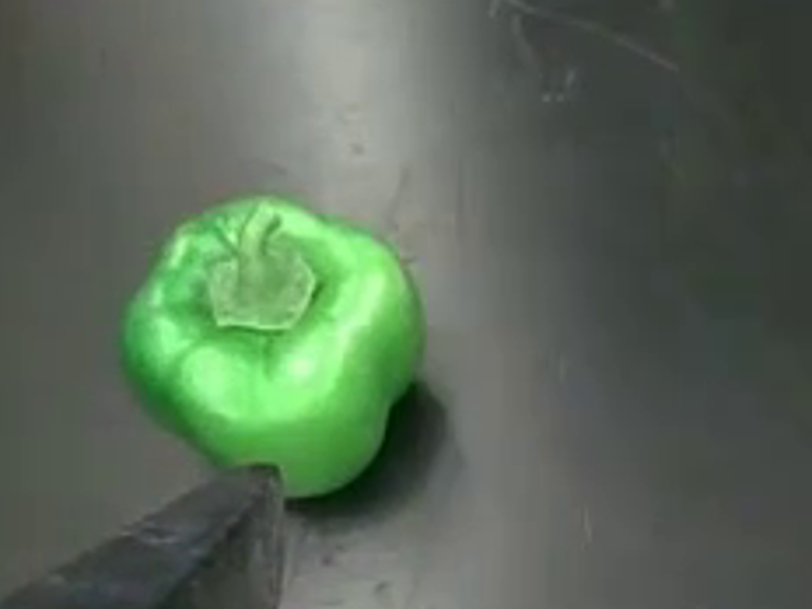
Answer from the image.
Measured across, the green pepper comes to 7.0 centimetres.
